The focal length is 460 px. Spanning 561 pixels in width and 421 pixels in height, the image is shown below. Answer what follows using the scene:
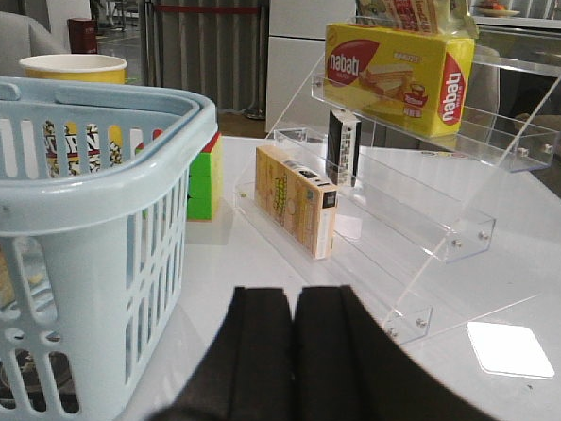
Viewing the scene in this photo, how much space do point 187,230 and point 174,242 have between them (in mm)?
195

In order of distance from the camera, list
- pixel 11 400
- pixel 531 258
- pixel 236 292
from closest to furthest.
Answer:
pixel 236 292, pixel 11 400, pixel 531 258

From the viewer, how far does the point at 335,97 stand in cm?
55.9

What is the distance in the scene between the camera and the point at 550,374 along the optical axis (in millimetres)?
373

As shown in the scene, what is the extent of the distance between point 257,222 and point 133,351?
0.292 metres

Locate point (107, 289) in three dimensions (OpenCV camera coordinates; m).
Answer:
(-0.093, 0.042, 0.253)

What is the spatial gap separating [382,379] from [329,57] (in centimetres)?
52.8

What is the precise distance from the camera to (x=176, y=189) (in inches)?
13.16

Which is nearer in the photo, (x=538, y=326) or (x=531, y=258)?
(x=538, y=326)

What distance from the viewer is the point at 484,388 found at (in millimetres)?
357

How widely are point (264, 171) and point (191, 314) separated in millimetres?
217

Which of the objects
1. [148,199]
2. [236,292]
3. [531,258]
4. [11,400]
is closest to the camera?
[236,292]

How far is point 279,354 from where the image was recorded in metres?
0.087

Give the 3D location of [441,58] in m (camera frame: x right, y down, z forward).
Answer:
(0.143, -0.134, 0.410)

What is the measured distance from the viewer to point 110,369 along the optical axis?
28.4 centimetres

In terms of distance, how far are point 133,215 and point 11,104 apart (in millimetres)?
225

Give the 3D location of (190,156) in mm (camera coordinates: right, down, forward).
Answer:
(-56, -34, 286)

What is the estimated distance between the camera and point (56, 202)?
19.7 cm

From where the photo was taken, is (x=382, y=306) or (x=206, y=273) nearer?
(x=382, y=306)

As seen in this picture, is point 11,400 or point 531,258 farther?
point 531,258

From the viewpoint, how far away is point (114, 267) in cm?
24.9

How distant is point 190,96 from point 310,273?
8.62 inches

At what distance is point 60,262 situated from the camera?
0.226 metres
